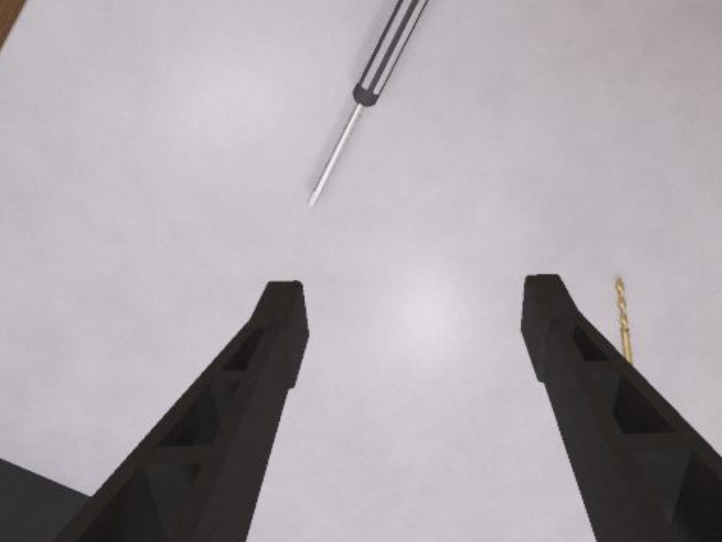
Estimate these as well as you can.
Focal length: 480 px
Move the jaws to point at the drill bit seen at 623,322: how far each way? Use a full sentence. For a straight-on approach to the drill bit seen at 623,322, shift the end effector 15.6 centimeters right and 15.3 centimeters down.
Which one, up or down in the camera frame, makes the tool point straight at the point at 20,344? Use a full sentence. Aiming the end effector at the point at 20,344 requires, in the camera image, a move down.
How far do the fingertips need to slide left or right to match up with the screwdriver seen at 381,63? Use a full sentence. Measured left/right from the fingertips, the screwdriver seen at 381,63 sits 1.5 centimeters left.
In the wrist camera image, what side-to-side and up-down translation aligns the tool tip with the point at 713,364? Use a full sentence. Aiming the tool tip at the point at 713,364 without moving forward requires 23.9 centimeters right and 20.0 centimeters down.
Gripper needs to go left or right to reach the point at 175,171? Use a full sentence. From the hand's current position, the point at 175,171 is to the left.
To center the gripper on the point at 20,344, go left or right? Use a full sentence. In this image, the point at 20,344 sits on the gripper's left.
